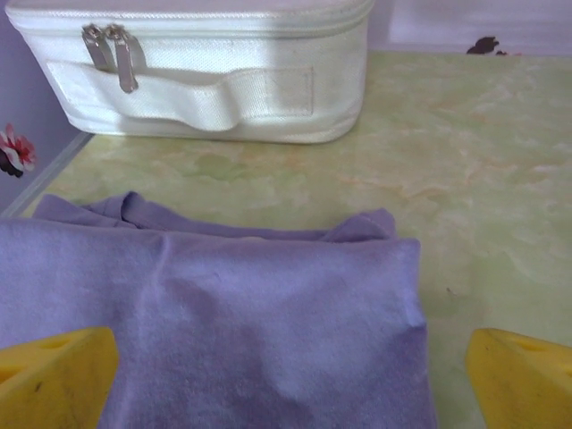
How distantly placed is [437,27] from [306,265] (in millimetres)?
373

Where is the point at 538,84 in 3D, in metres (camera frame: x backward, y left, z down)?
(-0.316, -0.230, -0.118)

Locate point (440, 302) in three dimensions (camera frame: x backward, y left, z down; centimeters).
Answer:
(-17.4, -7.7, 4.4)

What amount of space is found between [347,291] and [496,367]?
0.196ft

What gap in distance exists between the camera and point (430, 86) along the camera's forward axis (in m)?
0.322

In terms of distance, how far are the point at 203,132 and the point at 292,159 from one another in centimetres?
7.2

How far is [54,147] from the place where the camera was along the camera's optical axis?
33.1cm

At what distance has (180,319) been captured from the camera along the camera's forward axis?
134mm

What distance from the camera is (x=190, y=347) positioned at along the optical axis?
0.128 meters

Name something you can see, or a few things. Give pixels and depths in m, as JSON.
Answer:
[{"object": "purple shirt", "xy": [268, 331], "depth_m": 0.132}]

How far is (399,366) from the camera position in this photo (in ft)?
0.410

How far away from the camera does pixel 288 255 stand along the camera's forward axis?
0.471 feet

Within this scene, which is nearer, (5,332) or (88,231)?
(5,332)

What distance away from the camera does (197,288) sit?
5.55 inches

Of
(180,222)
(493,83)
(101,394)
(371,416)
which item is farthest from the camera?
(493,83)

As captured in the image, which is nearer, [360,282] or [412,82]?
[360,282]

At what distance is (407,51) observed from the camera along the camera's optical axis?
408mm

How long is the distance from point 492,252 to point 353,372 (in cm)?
11.8
